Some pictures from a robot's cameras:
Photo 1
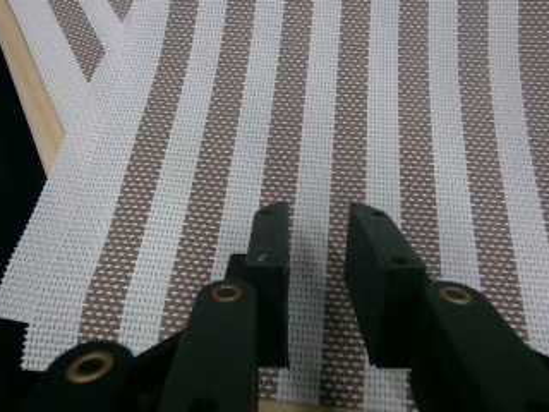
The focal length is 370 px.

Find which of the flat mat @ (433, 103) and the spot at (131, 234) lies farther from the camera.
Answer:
The flat mat @ (433, 103).
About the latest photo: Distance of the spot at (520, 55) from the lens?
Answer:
About 0.159 m.
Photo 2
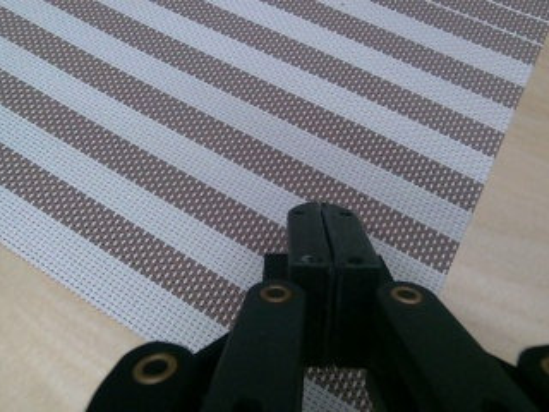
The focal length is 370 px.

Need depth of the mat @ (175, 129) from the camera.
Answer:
About 0.138 m.
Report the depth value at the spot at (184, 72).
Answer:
About 0.146 m.
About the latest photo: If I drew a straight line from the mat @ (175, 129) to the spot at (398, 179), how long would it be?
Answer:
About 0.082 m.
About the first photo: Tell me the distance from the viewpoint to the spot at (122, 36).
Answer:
About 0.164 m.
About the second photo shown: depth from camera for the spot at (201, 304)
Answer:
About 0.106 m.
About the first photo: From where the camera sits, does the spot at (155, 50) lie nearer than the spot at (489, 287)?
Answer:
No.
